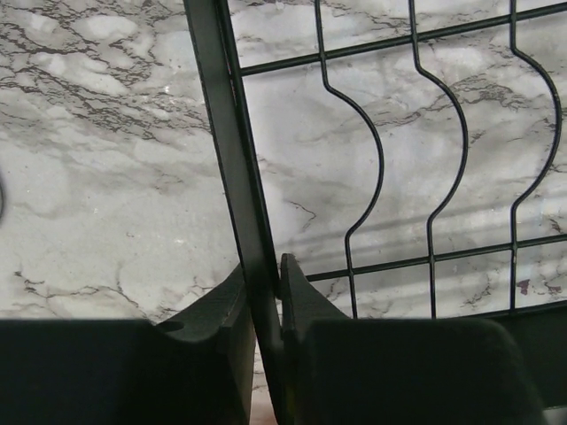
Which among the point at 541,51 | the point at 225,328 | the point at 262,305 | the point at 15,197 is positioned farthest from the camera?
the point at 15,197

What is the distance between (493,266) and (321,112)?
12.0 cm

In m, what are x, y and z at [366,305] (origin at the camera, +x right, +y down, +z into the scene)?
(0.043, 0.048, 0.187)

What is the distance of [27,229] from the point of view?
0.17 metres

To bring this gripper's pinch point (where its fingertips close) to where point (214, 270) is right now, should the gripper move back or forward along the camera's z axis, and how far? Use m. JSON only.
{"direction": "forward", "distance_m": 0.032}

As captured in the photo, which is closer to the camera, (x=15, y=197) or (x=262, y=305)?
(x=262, y=305)

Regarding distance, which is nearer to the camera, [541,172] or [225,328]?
[225,328]

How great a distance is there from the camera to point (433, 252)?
17.7 centimetres

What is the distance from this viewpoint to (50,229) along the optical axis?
0.17m

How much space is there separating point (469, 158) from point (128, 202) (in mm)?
165

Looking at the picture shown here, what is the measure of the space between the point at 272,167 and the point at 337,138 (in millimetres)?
33

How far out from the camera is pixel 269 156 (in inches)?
6.43

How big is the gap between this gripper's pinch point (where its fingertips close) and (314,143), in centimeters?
5.8

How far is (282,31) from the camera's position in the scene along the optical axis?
147 mm

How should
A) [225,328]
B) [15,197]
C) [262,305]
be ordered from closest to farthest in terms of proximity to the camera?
[225,328] < [262,305] < [15,197]

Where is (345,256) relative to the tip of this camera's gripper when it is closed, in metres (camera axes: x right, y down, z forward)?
(0.037, 0.001, 0.029)

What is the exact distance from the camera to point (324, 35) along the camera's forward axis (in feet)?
0.48

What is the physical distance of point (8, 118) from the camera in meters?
0.16

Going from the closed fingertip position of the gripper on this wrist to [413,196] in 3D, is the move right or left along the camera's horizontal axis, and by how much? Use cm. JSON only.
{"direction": "right", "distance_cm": 6.8}

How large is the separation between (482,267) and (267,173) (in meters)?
0.12

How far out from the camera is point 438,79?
153mm

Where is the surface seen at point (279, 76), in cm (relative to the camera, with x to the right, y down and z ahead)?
(-0.3, -6.2, 15.3)

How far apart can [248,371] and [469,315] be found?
0.446 feet

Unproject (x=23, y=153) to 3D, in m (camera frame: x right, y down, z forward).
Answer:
(-0.125, -0.030, 0.163)

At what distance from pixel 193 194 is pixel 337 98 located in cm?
8.1

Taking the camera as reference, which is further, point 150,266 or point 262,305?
point 150,266

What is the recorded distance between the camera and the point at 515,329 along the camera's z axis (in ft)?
0.57
